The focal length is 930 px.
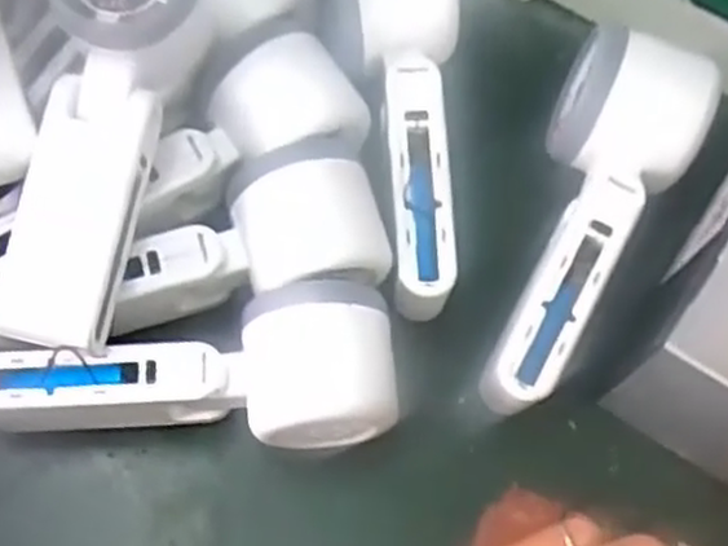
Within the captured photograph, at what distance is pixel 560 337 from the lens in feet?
1.206

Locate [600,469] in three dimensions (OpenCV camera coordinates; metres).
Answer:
(0.098, 0.082, 0.390)

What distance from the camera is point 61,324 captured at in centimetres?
33.5

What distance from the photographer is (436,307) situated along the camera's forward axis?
40.2cm

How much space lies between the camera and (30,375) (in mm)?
343

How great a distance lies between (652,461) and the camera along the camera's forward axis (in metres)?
0.388

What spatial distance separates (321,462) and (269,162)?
123mm

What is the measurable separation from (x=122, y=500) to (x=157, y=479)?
0.016 meters

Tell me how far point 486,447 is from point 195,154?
169mm

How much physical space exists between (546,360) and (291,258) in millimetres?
106

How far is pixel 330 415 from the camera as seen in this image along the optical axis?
0.353 metres

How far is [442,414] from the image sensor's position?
1.287 ft

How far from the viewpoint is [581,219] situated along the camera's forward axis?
1.259 feet

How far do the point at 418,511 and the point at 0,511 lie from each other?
0.562 feet

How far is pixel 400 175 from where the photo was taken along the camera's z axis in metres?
0.387

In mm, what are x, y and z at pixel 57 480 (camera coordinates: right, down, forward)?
(-124, 84, 361)

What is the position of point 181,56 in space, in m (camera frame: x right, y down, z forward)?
(-0.074, -0.085, 0.387)
